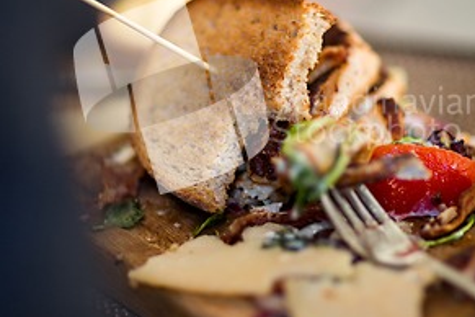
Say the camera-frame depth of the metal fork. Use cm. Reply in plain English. The metal fork lies at roughly 59.9 centimetres from the camera.
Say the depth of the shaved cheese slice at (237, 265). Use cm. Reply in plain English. The shaved cheese slice at (237, 265) lies at roughly 60.6 centimetres from the camera.
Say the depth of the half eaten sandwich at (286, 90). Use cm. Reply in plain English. The half eaten sandwich at (286, 90) lies at roughly 64.3 centimetres from the camera.
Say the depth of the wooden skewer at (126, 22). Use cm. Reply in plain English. The wooden skewer at (126, 22) lies at roughly 64.1 centimetres from the camera.
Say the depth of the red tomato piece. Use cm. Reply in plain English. The red tomato piece lies at roughly 65.2 centimetres from the camera.
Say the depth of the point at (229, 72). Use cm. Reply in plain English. The point at (229, 72) lies at roughly 66.0 centimetres from the camera.
